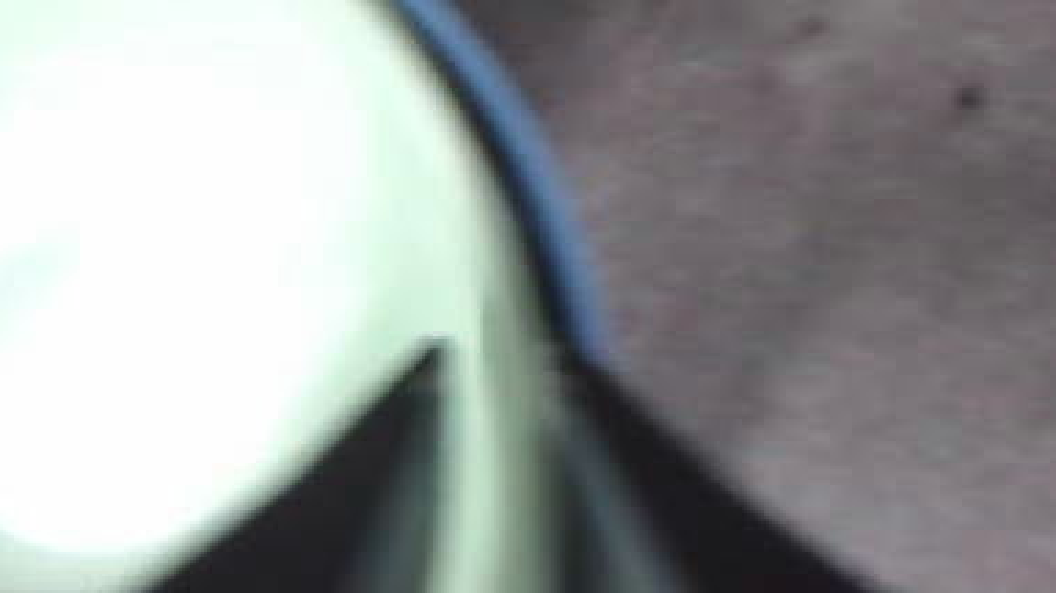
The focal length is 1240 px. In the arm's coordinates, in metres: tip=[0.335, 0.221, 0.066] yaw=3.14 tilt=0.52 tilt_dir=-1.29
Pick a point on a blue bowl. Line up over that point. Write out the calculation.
Blue bowl: at (536, 219)
Going straight down, the gripper lands at: (497, 368)
Gap right in the image ≈ 0.002 m
Gap up in the image ≈ 0.017 m
Image right, in the arm's axes = (cos(yaw), sin(yaw)) = (cos(3.14), sin(3.14)) = (-1.000, 0.002)
Image up, in the arm's axes = (-sin(yaw), cos(yaw)) = (-0.002, -1.000)
Move = gap right × image right + gap up × image up = 0.002 × (-1.000, 0.002) + 0.017 × (-0.002, -1.000) = (-0.002, -0.017) m
Goal = tip + move = (0.335, 0.221) + (-0.002, -0.017) = (0.333, 0.204) m
Length of the move = √((-0.002)² + (-0.017)²) = 0.017 m
Lined up before moving (within 0.02 m)? 0.017 < 0.02, so yes
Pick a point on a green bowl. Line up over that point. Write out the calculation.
Green bowl: at (9, 241)
Going straight down, the gripper lands at: (497, 368)
Gap right in the image ≈ -0.074 m
Gap up in the image ≈ 0.015 m
Image right, in the arm's axes = (cos(yaw), sin(yaw)) = (cos(3.14), sin(3.14)) = (-1.000, 0.002)
Image up, in the arm's axes = (-sin(yaw), cos(yaw)) = (-0.002, -1.000)
Move = gap right × image right + gap up × image up = -0.074 × (-1.000, 0.002) + 0.015 × (-0.002, -1.000) = (0.074, -0.015) m
Goal = tip + move = (0.335, 0.221) + (0.074, -0.015) = (0.409, 0.206) m
Length of the move = √(0.074² + (-0.015)²) = 0.076 m
Lined up before moving (within 0.02 m)? 0.076 ≥ 0.02, so no
